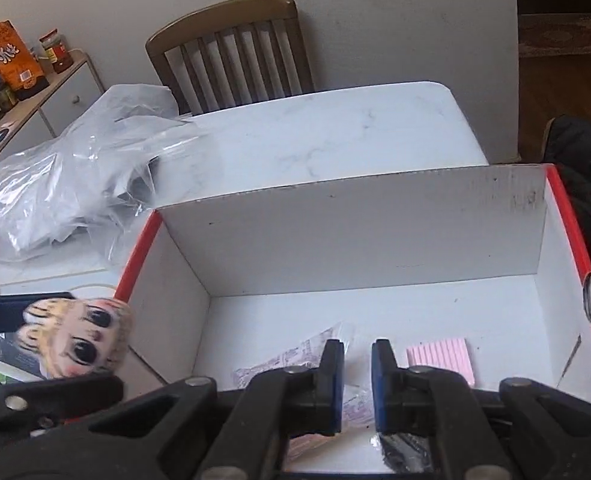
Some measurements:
Prompt: When you look at this picture and think about how far things are from the camera, which would you say is nearer, the point at column 447, row 163 or the point at column 7, row 280?
Response: The point at column 447, row 163

Prompt: Depth estimate for the plush cushion at column 78, row 336, please.
Response: 0.170 metres

Prompt: Is the point at column 296, row 314 at a shallower depth than the point at column 587, row 345? True or false?
Response: False

Prompt: What's the 3D distance the point at column 191, row 104 to the plush cushion at column 78, row 336?
Response: 1.268 metres

Prompt: Compare the depth of the point at column 561, row 74 and the point at column 191, row 104; which is closer to the camera?
Response: The point at column 191, row 104

Prompt: Can you tell how far the point at column 200, row 126 is from the camera?
Response: 0.639 metres

Prompt: Any idea how far the point at column 587, row 345 is from the point at column 296, row 314?
Response: 0.224 metres

